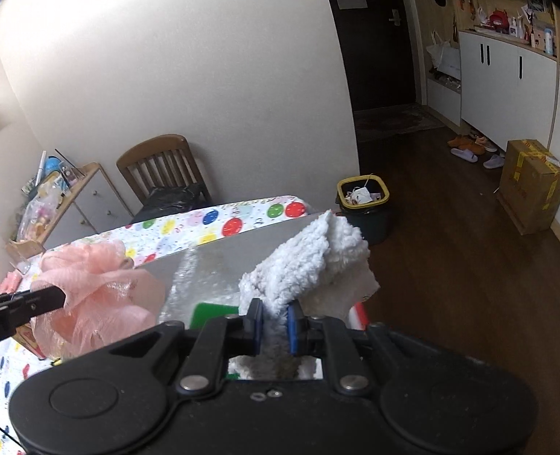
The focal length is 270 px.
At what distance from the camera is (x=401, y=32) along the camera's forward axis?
1.943 meters

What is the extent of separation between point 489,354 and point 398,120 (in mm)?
2170

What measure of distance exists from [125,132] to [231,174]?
58.1cm

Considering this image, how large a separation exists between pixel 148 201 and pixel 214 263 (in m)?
1.040

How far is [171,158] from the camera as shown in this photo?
3.844 feet

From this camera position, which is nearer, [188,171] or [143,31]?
[143,31]

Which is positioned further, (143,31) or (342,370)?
(143,31)

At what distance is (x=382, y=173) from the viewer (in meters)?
1.726

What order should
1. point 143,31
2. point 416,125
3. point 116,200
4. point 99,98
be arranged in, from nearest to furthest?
1. point 143,31
2. point 99,98
3. point 116,200
4. point 416,125

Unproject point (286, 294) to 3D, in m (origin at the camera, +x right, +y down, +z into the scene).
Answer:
(0.003, 0.031, 0.122)

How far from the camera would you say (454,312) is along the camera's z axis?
36.70 inches

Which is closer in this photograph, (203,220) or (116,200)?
(203,220)

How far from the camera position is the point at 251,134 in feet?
3.815

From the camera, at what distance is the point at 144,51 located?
2.808 ft

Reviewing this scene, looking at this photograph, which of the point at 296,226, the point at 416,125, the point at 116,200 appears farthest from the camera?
the point at 416,125

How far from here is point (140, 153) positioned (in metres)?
1.137

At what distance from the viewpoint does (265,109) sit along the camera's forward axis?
42.81 inches

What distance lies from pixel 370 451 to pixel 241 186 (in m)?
1.347

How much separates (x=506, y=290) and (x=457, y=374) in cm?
133.8

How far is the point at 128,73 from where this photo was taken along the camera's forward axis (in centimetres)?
90.8

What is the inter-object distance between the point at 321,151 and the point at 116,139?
100.4 cm

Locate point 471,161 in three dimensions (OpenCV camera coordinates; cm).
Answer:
(140.6, -50.7, 159.4)

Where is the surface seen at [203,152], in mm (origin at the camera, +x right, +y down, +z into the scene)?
(-356, -354, 1209)
